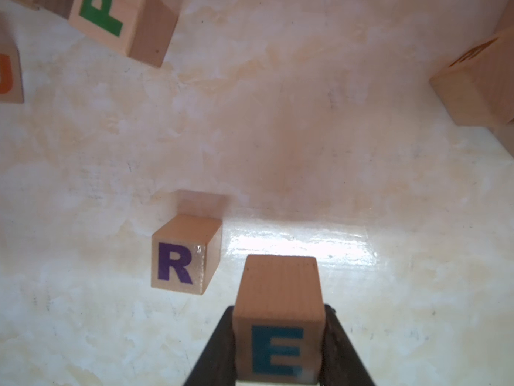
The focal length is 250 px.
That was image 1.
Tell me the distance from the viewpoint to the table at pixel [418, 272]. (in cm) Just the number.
15.0
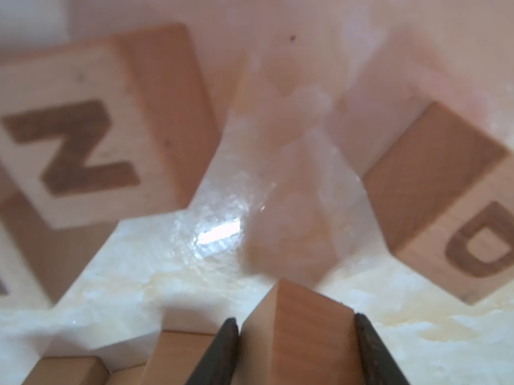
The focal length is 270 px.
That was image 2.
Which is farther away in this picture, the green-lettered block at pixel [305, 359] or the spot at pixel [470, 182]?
green-lettered block at pixel [305, 359]
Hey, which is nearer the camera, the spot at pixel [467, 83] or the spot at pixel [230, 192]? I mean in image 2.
spot at pixel [467, 83]
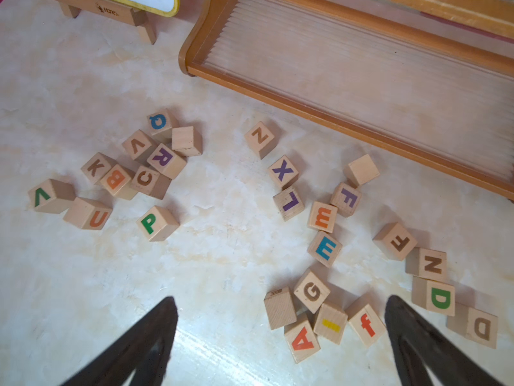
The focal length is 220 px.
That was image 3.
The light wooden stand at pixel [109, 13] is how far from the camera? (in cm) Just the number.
34.3
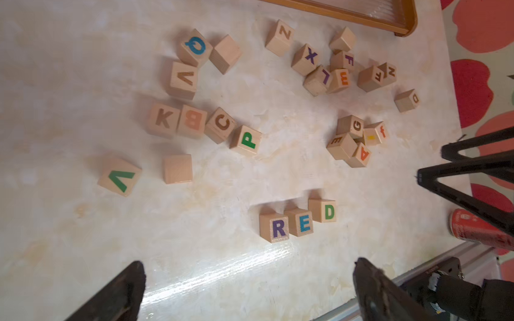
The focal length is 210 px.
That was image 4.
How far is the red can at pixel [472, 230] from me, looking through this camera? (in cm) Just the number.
46.9
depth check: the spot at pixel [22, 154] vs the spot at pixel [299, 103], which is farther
spot at pixel [299, 103]
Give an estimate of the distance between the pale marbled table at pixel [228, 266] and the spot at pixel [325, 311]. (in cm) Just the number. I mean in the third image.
12.5
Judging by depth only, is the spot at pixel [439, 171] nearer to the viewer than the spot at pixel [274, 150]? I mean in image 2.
Yes
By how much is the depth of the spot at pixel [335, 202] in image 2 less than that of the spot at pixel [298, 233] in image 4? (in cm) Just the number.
20.6
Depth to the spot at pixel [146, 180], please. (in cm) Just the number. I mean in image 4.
23.6
